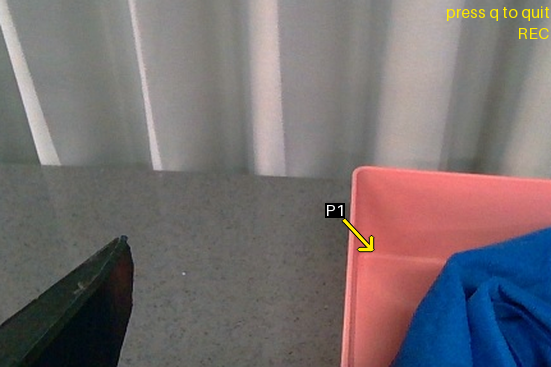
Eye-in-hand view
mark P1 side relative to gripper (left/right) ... right
